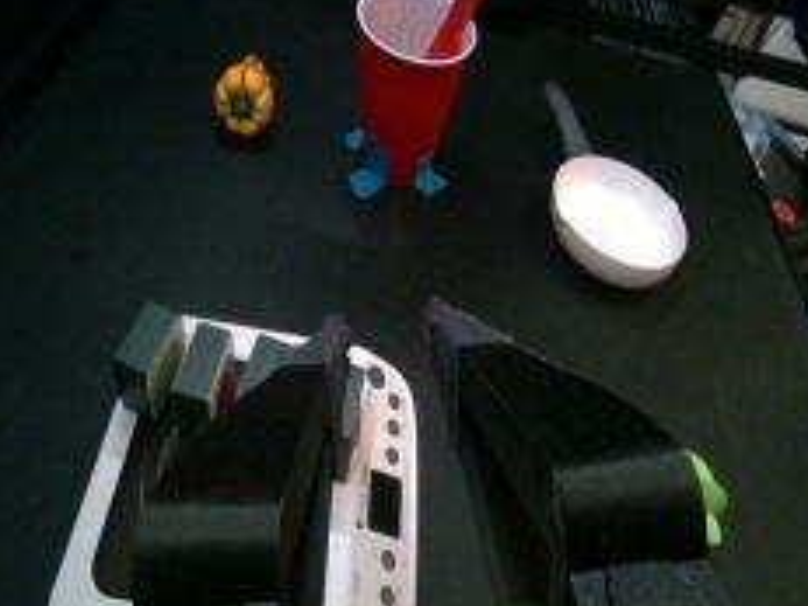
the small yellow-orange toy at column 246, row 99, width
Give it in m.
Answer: 0.053 m
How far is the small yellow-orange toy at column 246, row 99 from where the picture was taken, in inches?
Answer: 19.5 in
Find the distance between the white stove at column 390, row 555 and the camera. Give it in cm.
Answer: 30.0 cm
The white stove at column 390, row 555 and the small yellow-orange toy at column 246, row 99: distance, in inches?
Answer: 12.8 in
